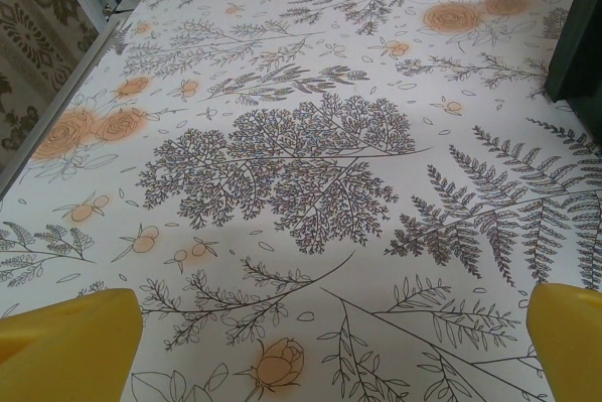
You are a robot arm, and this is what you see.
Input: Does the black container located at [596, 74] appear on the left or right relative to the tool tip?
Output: right
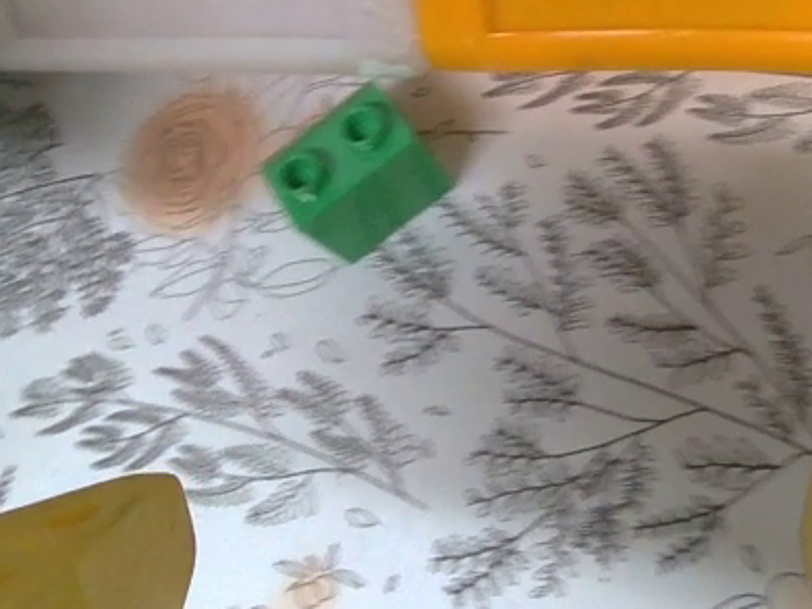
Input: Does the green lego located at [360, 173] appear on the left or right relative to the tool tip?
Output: left
